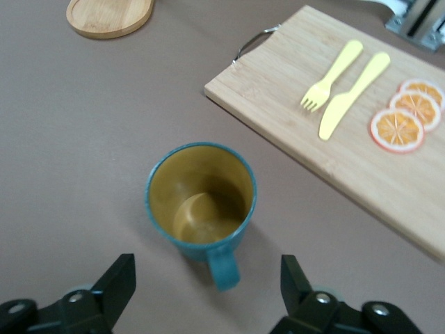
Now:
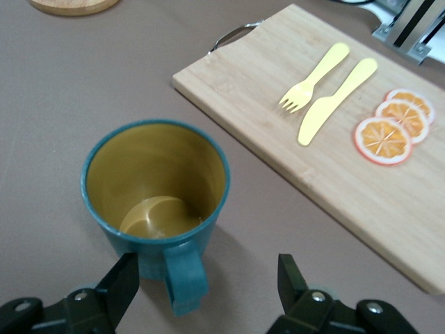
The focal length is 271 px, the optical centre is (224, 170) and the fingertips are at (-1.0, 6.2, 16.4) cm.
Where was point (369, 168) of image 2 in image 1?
[385, 156]
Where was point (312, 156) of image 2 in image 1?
[332, 148]
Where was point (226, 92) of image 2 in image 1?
[252, 97]
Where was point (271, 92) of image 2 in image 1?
[292, 93]
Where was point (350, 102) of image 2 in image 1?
[366, 96]
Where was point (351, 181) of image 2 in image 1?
[369, 169]
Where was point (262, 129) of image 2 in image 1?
[286, 128]
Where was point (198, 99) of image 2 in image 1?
[228, 105]
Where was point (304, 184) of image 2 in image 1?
[326, 174]
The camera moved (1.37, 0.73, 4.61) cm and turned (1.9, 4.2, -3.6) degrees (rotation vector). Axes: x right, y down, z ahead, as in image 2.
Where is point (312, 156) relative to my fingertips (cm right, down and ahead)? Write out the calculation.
Same point in image 1: (332, 148)
Lens distortion: small
Without the rotation = (332, 148) rotated by (-1.9, -4.2, 3.6) degrees = (310, 163)
Shift in y = 163 − 156 = 7 px, too small to triangulate
Depth by eye ≈ 27.0 cm
Right of the camera = (x − centre x) × depth ÷ focal length = (312 − 224) × 27.0 ÷ 271 = 8.8 cm
Down from the camera = (y − centre y) × depth ÷ focal length = (156 − 170) × 27.0 ÷ 271 = -1.4 cm
Offset = (right, down, depth) − fingertips = (8.8, -1.4, 27.0) − (-1.0, 6.2, 16.4) = (9.8, -7.6, 10.6) cm
If I closed now, would that point be between the fingertips? no
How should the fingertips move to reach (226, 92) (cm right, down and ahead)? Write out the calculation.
Same point in image 1: (252, 97)
Lens distortion: small
Without the rotation = (252, 97) rotated by (-1.9, -4.2, 3.6) degrees = (236, 108)
Shift in y = 108 − 92 = 16 px
Pixels from centre = 108 − 170 = -62 px
Depth = (focal length × move down − pixels from centre × move ahead) ÷ shift = (271 × 0.73 − (-62) × 4.61) ÷ 16 = (197.83 − (-285.82)) ÷ 16 = 483.65 ÷ 16 = 30.2 cm
Right of the camera = (x − centre x) × depth ÷ focal length = (226 − 224) × 30.2 ÷ 271 = 0.2 cm
Down from the camera = (y − centre y) × depth ÷ focal length = (92 − 170) × 30.2 ÷ 271 = -8.7 cm
Offset = (right, down, depth) − fingertips = (0.2, -8.7, 30.2) − (-1.0, 6.2, 16.4) = (1.2, -14.9, 13.8) cm
If I closed now, would that point be between the fingertips? no
